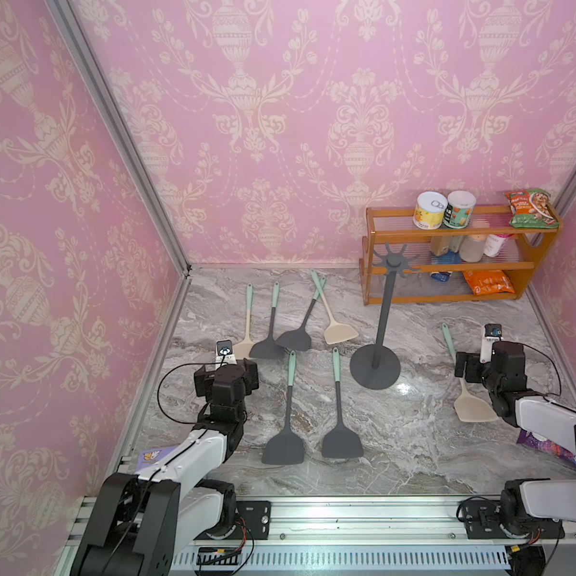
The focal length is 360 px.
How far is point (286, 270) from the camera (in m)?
1.216
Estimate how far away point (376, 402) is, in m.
0.921
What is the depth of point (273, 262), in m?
1.254
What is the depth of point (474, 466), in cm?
82.2
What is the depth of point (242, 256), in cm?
123.6
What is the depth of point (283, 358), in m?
0.995
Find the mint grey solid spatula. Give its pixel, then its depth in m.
(343, 441), 0.835 m
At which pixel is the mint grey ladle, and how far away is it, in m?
(286, 447), 0.855 m
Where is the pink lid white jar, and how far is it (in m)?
(472, 247), 1.007 m
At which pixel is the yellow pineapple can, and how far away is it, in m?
(429, 213), 0.876 m
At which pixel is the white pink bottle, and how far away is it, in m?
(495, 241), 0.985 m
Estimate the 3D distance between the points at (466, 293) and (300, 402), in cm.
61.8
